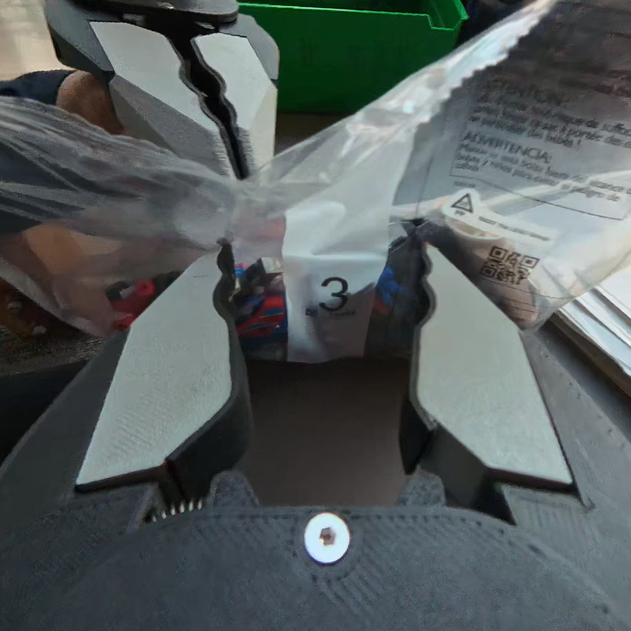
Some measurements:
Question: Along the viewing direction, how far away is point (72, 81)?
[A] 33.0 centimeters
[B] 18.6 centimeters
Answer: [B]

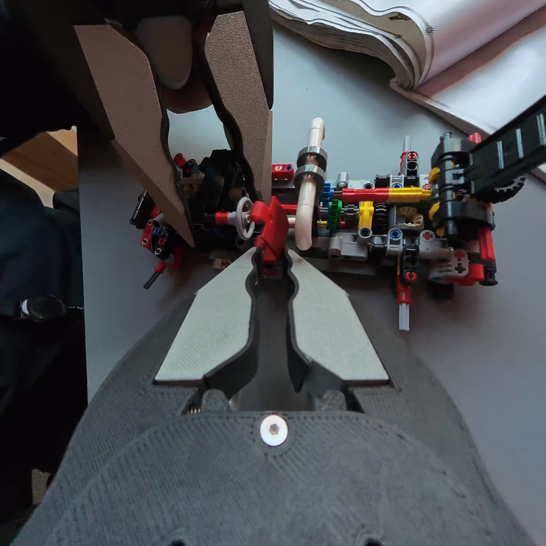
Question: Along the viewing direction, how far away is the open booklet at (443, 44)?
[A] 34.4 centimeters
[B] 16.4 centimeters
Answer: [B]

